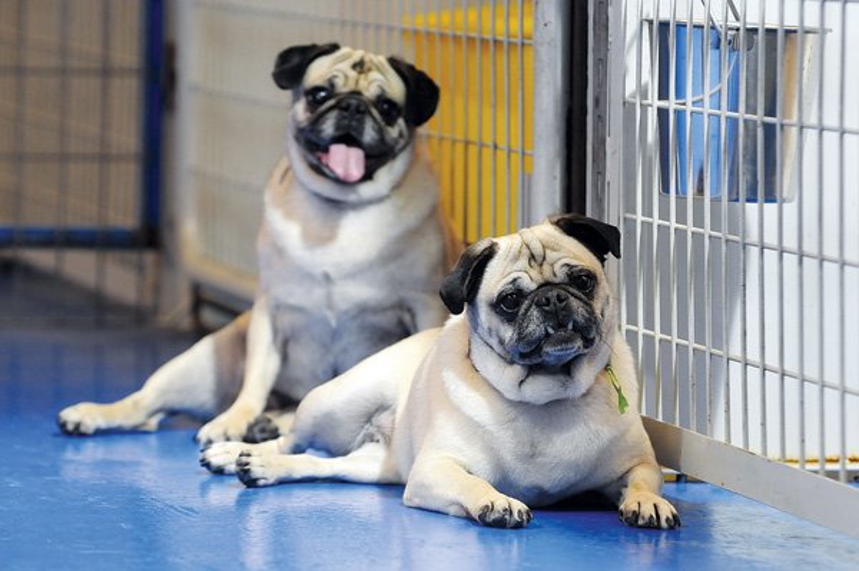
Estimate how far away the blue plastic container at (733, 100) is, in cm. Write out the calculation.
Edge pixels: (733, 24), (733, 201)
Physical span ≈ 29.7 cm
Apparent span = 201 - 24 = 177 px
Focal length ≈ 2740 px
Distance = focal length · physical span / apparent span = 2740 · 29.7 / 177 = 459.8 cm
